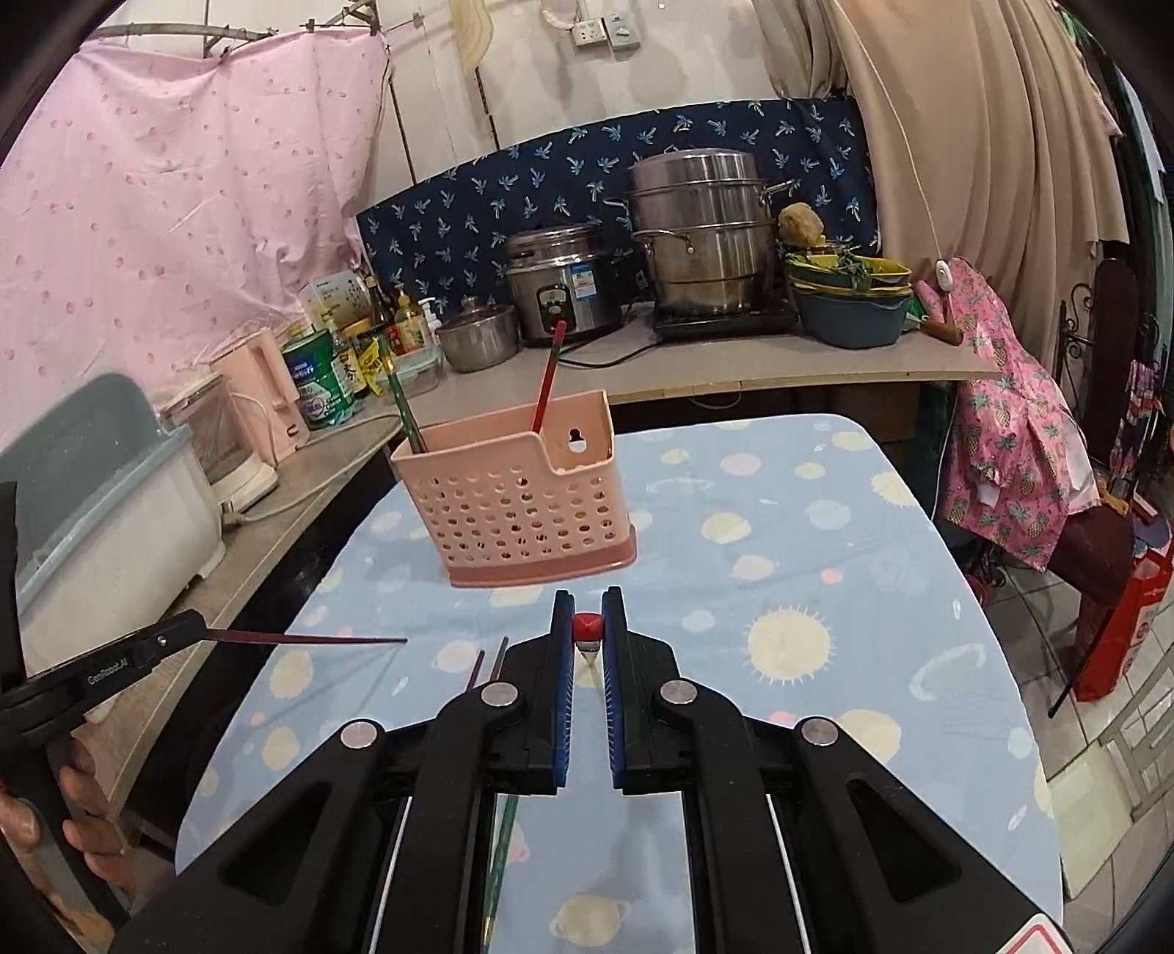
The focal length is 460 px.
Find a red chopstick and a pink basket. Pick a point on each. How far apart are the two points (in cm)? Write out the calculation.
Red chopstick: pixel (544, 398), depth ~ 38.2 cm
Pink basket: pixel (515, 505), depth ~ 37.1 cm
Gap in the image plane ~ 9.3 cm
Depth gap = 38.2 - 37.1 = 1.1 cm
Distance = sqrt(gap in the image plane**2 + depth gap**2) = sqrt(9.3**2 + 1.1**2) = 9.4 cm
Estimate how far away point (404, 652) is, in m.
0.368
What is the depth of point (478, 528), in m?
0.388
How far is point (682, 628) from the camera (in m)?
0.330
